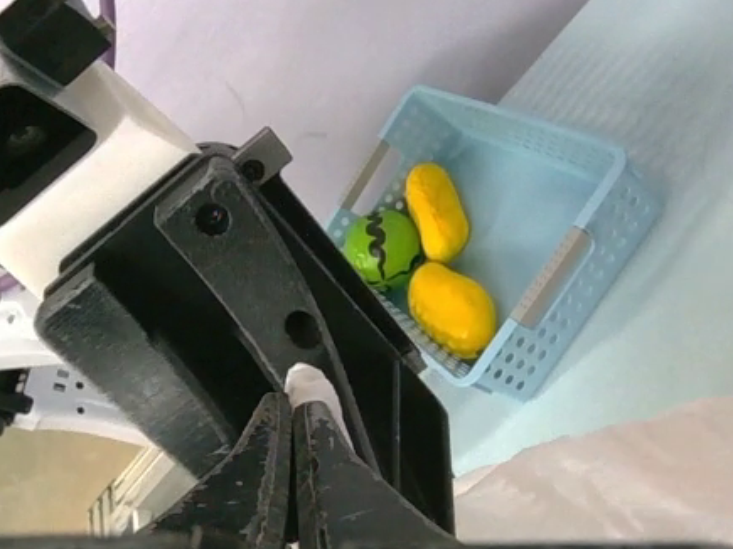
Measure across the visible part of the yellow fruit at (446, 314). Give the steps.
Actual size ~ 6.0 cm
Endpoints: (431, 335), (472, 280)
Apparent size = sqrt((472 - 431)**2 + (335 - 280)**2) = 69 px
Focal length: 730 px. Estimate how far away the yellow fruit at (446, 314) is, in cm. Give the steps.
Distance = focal length * actual size / apparent size = 730 * 6.0 / 69 = 63.5 cm
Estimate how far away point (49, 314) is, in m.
0.17
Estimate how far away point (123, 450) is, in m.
1.13
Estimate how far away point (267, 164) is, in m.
0.18
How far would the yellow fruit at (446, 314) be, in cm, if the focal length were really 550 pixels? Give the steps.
Distance = focal length * actual size / apparent size = 550 * 6.0 / 69 = 47.8 cm
